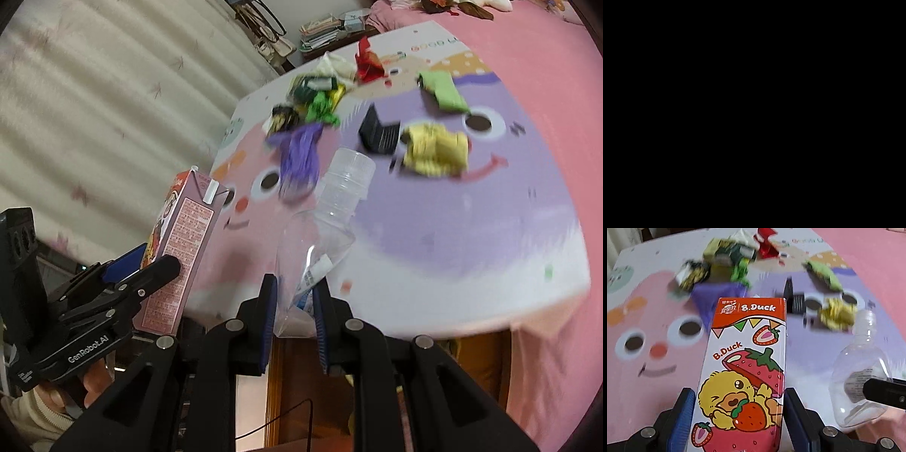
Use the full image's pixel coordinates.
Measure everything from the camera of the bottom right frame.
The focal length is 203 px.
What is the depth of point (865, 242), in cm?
88.2
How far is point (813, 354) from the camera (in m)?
0.321
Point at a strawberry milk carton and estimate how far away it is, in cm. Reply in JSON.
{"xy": [742, 392], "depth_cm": 10.9}
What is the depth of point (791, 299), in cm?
36.9
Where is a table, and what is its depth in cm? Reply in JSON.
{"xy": [631, 382], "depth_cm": 30.0}
